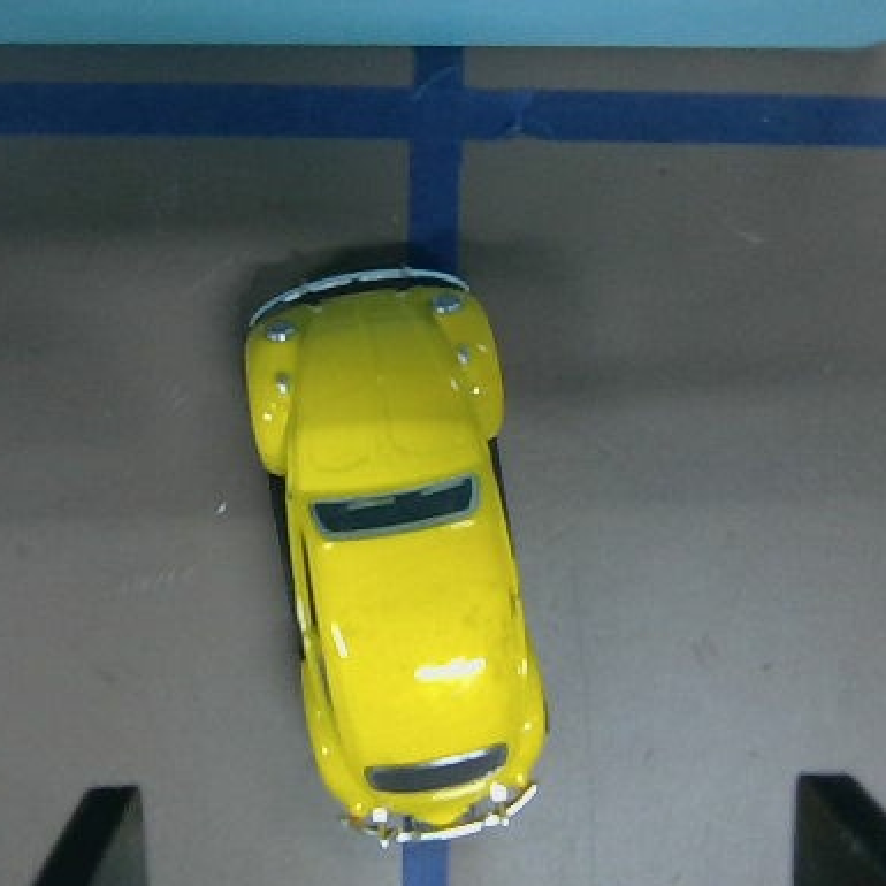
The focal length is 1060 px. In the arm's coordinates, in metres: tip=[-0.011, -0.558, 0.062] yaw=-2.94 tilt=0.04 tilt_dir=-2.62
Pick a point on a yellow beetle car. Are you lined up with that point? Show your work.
Yellow beetle car: at (369, 364)
Spot straight below the gripper: (442, 726)
Error right in the picture ≈ -0.011 m
Error up in the picture ≈ 0.067 m
Picture right, in the arm's axes = (cos(yaw), sin(yaw)) = (cos(-2.94), sin(-2.94)) = (-0.980, -0.200)
Picture up, in the arm's axes = (-sin(yaw), cos(yaw)) = (0.200, -0.980)
Move = error right × picture right + error up × picture up = -0.011 × (-0.980, -0.200) + 0.067 × (0.200, -0.980) = (0.024, -0.063) m
Target = tip + move = (-0.011, -0.558) + (0.024, -0.063) = (0.013, -0.621) m
Length of the move = √(0.024² + (-0.063)²) = 0.067 m
Lined up (within 0.02 m)? 0.067 ≥ 0.02, so no
